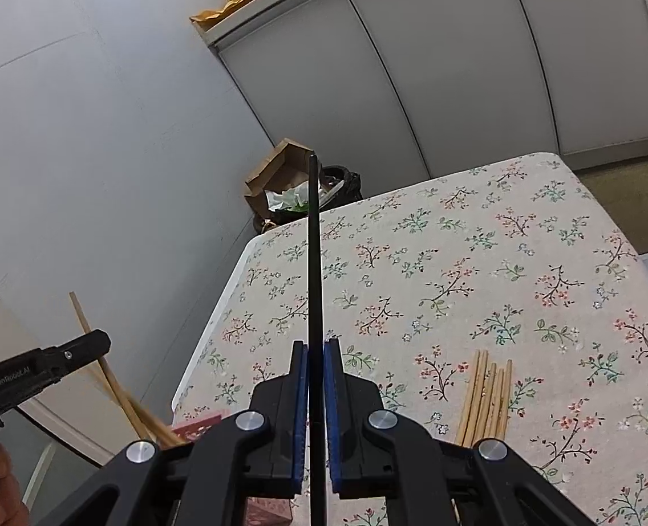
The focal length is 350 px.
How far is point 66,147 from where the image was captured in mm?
453

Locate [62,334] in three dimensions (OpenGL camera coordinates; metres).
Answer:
(-0.392, -0.106, -0.414)

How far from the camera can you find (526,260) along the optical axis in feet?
1.13

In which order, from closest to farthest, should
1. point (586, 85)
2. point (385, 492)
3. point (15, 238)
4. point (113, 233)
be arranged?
1. point (385, 492)
2. point (15, 238)
3. point (113, 233)
4. point (586, 85)

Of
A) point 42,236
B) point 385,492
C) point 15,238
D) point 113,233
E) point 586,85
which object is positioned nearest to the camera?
point 385,492

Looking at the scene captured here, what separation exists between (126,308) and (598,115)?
119.8 cm

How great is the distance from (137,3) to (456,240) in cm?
88.1

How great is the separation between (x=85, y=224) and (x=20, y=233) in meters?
0.12

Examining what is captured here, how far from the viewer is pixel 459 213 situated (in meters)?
0.45

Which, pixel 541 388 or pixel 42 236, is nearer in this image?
pixel 541 388

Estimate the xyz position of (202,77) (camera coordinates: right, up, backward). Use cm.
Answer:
(-31.1, 48.3, -78.2)

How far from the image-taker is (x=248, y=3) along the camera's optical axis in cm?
73.2

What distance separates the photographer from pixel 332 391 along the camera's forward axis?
3.60 inches

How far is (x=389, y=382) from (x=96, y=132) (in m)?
0.62

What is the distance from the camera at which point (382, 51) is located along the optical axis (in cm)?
75.6

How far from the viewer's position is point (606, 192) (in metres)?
0.72

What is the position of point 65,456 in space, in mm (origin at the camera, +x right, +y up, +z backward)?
(-289, -217, -269)

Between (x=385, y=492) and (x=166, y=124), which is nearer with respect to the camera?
(x=385, y=492)

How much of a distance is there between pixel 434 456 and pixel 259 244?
606 millimetres

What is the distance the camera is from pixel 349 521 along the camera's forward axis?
0.23 m

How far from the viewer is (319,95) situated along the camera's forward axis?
0.87 metres

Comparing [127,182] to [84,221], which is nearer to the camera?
[84,221]

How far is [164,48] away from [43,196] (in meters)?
0.49
